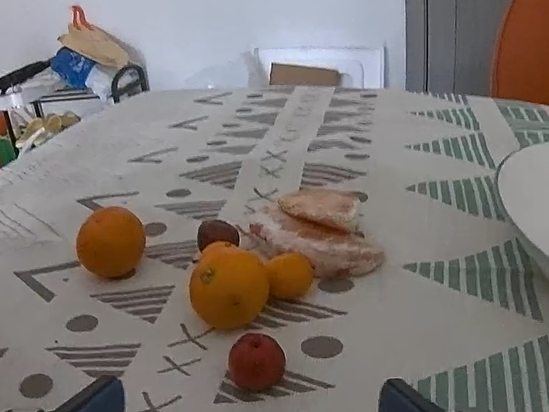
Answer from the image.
Measured across, the red fruit @ (255,361) comes to 2.3 centimetres.
Comparing the red fruit @ (255,361) with the dark brown fruit @ (213,230), the object at greater depth is the dark brown fruit.
